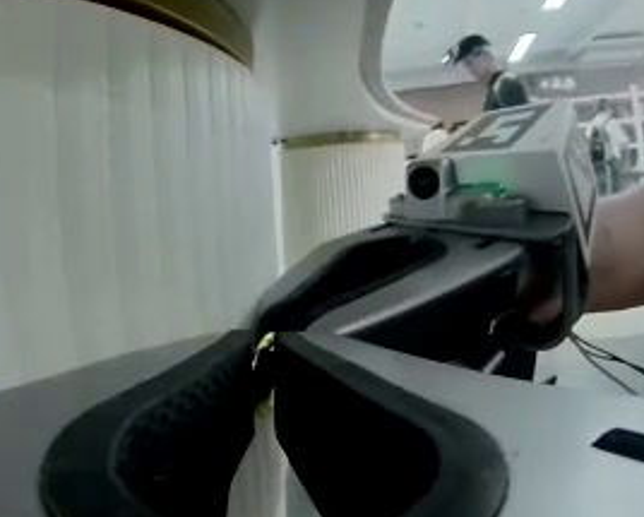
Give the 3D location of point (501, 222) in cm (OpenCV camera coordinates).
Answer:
(8.9, -1.5, 17.8)

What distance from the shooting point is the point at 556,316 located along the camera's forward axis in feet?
0.56

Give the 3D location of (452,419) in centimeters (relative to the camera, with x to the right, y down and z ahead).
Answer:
(2.6, 3.2, 7.3)

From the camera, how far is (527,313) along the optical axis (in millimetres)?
175

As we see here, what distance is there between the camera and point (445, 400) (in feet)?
0.26

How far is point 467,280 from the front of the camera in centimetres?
14.4

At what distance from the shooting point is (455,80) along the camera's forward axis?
595.1cm

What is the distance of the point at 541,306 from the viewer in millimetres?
172

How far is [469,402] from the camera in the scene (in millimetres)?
79

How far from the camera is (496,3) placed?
11.575 ft

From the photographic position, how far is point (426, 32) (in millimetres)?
4420

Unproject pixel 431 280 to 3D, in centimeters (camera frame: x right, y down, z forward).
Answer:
(4.3, 0.9, 14.7)
